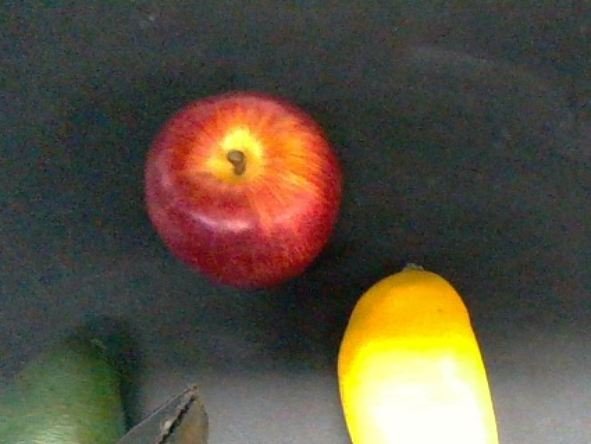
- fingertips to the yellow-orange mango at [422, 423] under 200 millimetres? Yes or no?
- yes
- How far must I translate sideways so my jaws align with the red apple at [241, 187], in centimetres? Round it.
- My estimate is 6 centimetres to the left.
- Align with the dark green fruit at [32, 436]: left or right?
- Left for the dark green fruit at [32, 436].
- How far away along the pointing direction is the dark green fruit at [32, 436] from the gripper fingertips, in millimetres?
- I'd say 64 millimetres.
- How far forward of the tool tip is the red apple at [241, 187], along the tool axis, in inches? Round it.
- About 5 inches.
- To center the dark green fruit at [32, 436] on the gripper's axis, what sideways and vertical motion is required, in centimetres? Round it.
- Move the gripper 13 centimetres to the left and 8 centimetres down.
